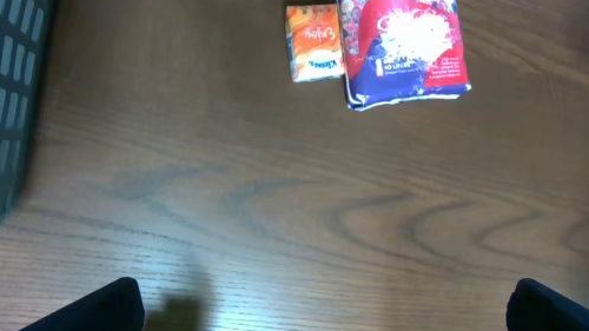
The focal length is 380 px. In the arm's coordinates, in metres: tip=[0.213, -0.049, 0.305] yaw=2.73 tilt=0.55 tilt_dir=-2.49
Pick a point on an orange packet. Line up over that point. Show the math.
Orange packet: pixel (312, 22)
Spot straight below the gripper: (234, 199)
Offset right in the image: about 0.073 m
Offset up in the image: about 0.181 m
Image right, in the arm's axes = (cos(yaw), sin(yaw)) = (cos(2.73), sin(2.73)) = (-0.916, 0.400)
Image up, in the arm's axes = (-sin(yaw), cos(yaw)) = (-0.400, -0.916)
Move = offset right * image right + offset up * image up = 0.073 * (-0.916, 0.400) + 0.181 * (-0.400, -0.916) = (-0.139, -0.137) m
Goal = tip + move = (0.213, -0.049) + (-0.139, -0.137) = (0.074, -0.186) m
Distance to move = sqrt((-0.139)^2 + (-0.137)^2) = 0.195 m
Lined up already (within 0.02 m)? 0.195 >= 0.02, so no
